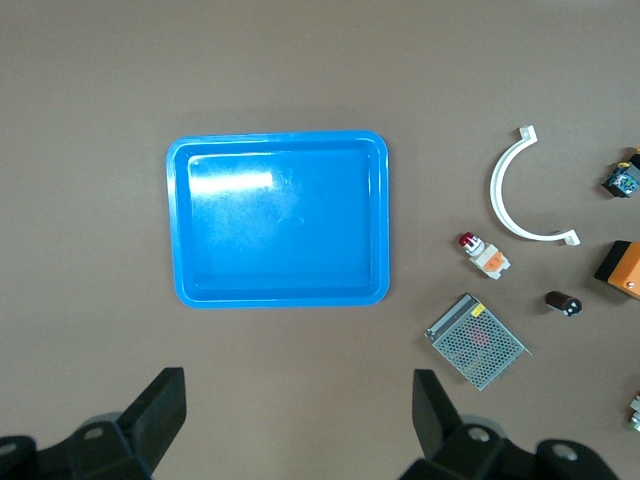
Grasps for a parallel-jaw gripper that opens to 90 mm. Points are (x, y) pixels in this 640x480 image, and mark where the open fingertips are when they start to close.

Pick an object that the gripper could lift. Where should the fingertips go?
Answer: [[467, 267], [492, 240]]

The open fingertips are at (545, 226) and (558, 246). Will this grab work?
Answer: Yes

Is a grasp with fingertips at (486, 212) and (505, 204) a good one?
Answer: Yes

